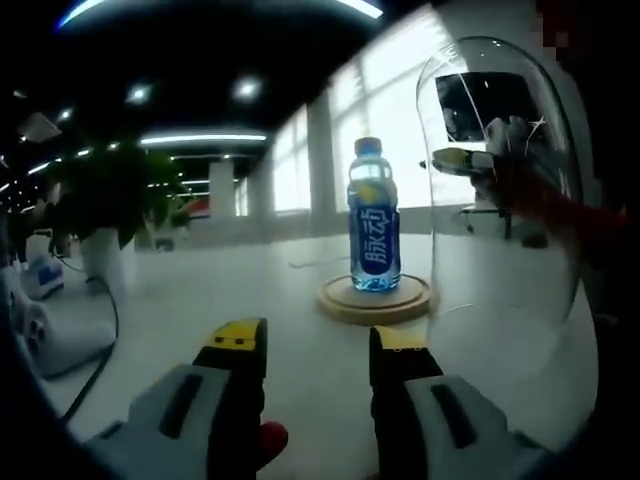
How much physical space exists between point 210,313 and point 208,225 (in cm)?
91.7

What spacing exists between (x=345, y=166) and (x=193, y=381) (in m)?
2.545

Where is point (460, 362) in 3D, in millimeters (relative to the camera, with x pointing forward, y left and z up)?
(118, -108, -103)

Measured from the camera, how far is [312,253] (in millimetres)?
747

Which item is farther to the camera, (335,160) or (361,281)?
(335,160)

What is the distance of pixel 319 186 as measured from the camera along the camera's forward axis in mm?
2987

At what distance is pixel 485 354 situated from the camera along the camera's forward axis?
115 millimetres

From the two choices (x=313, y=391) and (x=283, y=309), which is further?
(x=283, y=309)

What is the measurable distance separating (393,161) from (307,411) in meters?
1.961

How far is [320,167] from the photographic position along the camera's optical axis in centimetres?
292.2

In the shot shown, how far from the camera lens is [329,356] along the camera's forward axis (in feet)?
0.524

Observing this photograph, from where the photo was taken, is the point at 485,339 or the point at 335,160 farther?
the point at 335,160

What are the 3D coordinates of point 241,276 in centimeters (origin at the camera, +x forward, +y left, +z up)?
(45.4, 19.1, -10.0)

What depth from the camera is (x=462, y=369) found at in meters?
0.109

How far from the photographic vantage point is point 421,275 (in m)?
0.369

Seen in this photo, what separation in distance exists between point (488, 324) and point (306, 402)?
191 mm

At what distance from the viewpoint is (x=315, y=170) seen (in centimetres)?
305.2

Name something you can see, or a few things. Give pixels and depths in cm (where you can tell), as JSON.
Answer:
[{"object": "clear glass dome cover", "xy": [510, 260]}, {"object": "potted green plant", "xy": [110, 200]}, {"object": "black cable", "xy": [95, 376]}, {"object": "Mizone bottle", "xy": [375, 225], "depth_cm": 26.0}]
